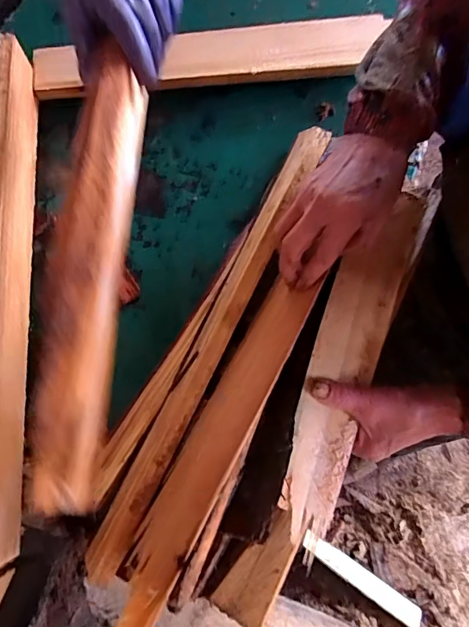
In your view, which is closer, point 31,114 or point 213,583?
point 213,583

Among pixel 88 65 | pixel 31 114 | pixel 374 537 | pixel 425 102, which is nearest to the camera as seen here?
pixel 425 102

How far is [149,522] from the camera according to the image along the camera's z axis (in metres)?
0.41

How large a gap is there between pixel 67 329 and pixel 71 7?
292 millimetres

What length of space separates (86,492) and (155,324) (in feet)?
0.92

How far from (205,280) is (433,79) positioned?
1.001 ft

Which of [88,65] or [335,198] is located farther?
[88,65]

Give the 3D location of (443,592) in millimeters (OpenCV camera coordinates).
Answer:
(523, 698, 1103)

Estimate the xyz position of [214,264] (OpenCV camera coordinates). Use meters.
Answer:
(-0.024, -0.061, 0.546)

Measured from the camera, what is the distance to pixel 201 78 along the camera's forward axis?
59.3cm

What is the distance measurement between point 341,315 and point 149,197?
0.965ft

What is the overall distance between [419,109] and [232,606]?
462 mm

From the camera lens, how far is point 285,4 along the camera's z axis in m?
0.67

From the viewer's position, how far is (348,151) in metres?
0.38

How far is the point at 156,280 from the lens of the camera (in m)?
0.54

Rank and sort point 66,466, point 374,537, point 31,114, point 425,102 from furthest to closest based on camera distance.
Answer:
point 374,537, point 31,114, point 425,102, point 66,466

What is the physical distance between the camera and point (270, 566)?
1.328 ft

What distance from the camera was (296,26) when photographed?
620 mm

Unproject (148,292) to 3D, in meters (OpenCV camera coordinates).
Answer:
(-0.105, -0.026, 0.539)

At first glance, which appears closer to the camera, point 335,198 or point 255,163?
point 335,198

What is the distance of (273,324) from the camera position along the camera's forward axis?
16.87 inches

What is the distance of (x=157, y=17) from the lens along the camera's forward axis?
1.276ft

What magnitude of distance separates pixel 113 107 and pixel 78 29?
0.10 metres
